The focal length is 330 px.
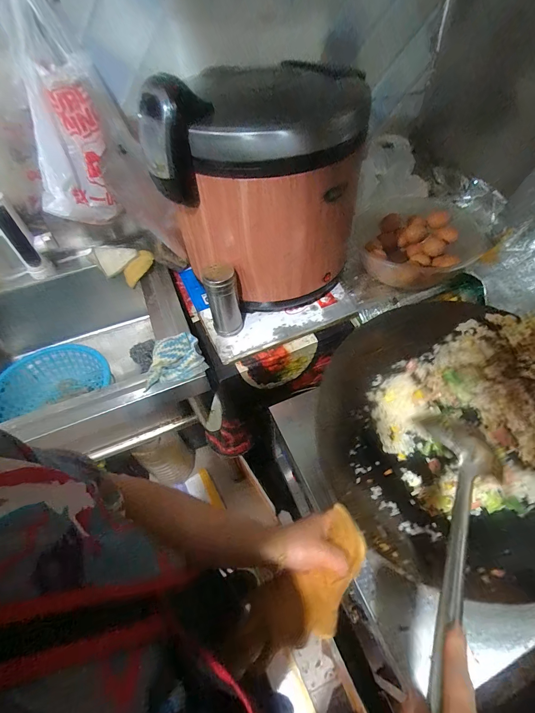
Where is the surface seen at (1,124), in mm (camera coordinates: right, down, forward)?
(-505, -440, 624)

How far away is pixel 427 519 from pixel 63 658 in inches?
18.34

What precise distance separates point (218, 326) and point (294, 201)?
288 mm

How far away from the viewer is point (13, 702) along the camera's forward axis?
138mm

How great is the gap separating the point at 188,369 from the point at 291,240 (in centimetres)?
30.5

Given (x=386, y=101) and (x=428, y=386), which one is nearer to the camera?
(x=428, y=386)

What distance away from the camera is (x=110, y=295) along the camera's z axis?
0.92 metres

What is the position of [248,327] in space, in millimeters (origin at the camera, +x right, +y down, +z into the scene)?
(-42, -66, 731)

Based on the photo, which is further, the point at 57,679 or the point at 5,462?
the point at 5,462

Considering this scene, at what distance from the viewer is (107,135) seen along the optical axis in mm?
644

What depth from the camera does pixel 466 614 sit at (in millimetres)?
481

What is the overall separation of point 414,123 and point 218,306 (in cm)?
96.8

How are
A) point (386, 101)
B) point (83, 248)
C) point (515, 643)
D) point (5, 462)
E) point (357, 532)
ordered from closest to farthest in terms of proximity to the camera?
1. point (5, 462)
2. point (357, 532)
3. point (515, 643)
4. point (83, 248)
5. point (386, 101)

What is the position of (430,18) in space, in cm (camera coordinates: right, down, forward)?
(43.7, -90.6, 88.0)

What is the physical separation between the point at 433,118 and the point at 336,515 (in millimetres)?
1257

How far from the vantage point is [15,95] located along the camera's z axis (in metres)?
0.57

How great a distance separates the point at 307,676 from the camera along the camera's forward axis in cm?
94.7

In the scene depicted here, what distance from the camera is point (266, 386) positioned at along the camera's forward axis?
77.0 cm

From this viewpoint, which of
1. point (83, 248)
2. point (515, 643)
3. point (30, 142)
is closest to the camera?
point (515, 643)

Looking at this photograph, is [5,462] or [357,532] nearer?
[5,462]

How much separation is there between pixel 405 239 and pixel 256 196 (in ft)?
1.60

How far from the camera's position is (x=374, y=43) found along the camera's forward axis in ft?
2.90

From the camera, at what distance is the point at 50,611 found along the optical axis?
0.17m
